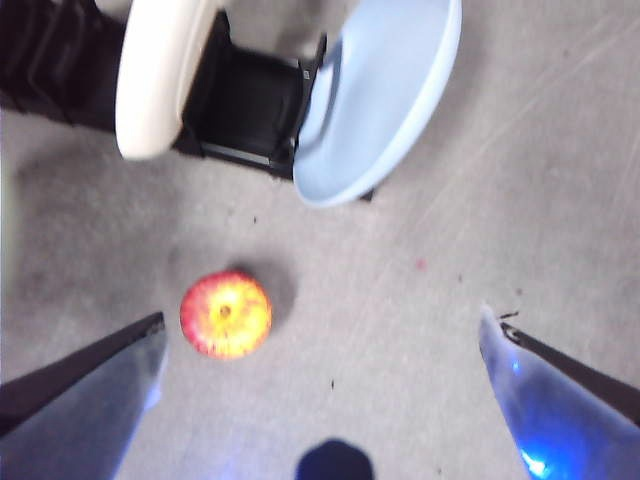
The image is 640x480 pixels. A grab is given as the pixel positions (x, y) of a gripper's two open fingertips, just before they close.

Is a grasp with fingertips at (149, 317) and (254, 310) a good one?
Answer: No

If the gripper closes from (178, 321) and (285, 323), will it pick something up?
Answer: Yes

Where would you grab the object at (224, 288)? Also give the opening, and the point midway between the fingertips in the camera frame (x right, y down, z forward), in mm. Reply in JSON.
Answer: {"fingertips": [[228, 368], [236, 261]], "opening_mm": 87, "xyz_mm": [-79, 63, 374]}

